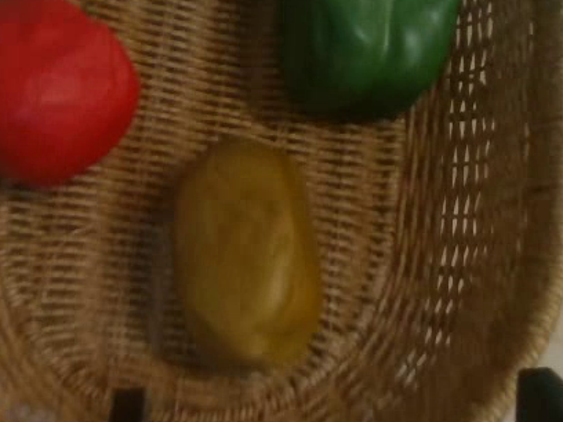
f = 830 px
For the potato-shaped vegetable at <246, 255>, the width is 53 mm.
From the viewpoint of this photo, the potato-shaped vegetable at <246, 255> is 298 mm away.
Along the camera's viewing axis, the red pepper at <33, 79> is 310 mm out.
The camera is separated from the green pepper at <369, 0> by 321 mm.
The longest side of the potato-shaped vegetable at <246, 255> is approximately 90 mm.
